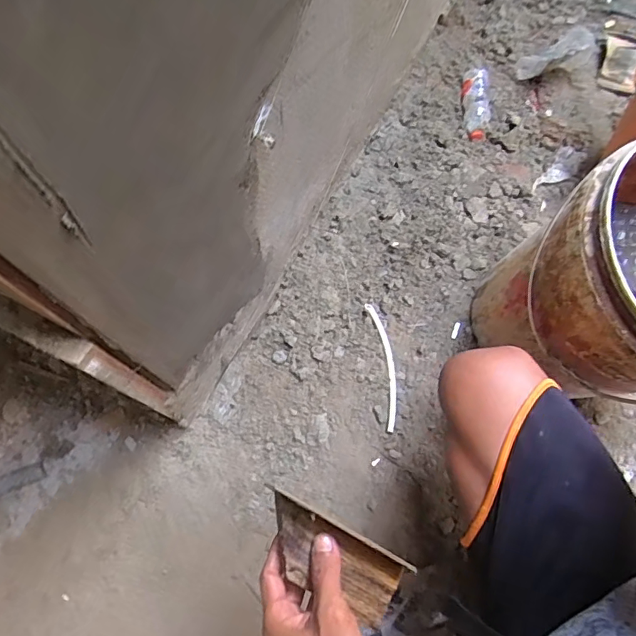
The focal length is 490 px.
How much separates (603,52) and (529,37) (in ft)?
0.536

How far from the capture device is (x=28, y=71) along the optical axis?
229 millimetres

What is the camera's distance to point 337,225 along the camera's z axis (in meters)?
0.824

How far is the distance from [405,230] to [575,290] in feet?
1.162

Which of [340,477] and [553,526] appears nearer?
[553,526]

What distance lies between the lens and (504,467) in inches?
19.75

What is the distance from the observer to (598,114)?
104.8cm

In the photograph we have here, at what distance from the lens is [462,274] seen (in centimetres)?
87.5

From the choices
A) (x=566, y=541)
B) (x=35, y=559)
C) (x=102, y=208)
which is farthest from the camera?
(x=35, y=559)

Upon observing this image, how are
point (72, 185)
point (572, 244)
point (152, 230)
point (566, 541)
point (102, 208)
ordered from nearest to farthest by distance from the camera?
point (72, 185) < point (102, 208) < point (152, 230) < point (566, 541) < point (572, 244)

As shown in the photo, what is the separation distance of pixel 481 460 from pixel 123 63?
47.7 centimetres

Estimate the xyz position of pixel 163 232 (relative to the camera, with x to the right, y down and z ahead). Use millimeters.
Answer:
(-127, -70, 405)

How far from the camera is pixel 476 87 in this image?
3.127 feet

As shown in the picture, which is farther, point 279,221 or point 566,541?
point 279,221

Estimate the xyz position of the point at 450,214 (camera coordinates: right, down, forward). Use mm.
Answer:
(241, -189, 898)

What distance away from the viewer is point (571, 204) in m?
0.569

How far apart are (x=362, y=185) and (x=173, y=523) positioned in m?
0.618

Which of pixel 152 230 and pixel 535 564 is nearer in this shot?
pixel 152 230

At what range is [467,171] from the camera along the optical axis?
932 mm

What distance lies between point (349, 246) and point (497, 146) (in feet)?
1.332

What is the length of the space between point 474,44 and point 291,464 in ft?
3.093

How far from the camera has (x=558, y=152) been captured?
100.2 centimetres

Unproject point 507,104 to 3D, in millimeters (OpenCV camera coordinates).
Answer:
(395, -445, 1028)
